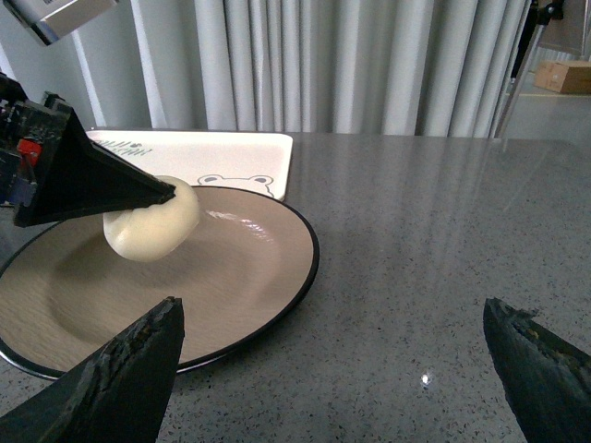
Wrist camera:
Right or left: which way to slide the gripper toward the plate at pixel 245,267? Left.
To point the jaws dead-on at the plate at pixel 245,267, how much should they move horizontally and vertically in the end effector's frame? Left 0.051 m, down 0.114 m.
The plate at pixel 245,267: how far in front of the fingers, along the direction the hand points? 0.173 m.
